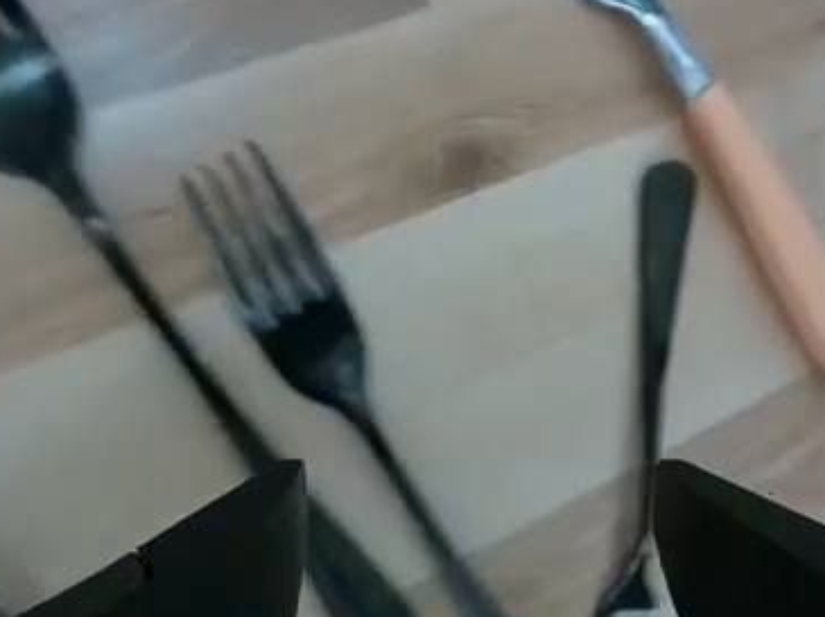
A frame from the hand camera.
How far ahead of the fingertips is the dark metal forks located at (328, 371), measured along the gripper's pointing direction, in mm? 64
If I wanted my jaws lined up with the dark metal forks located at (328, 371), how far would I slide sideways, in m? left: 0.03
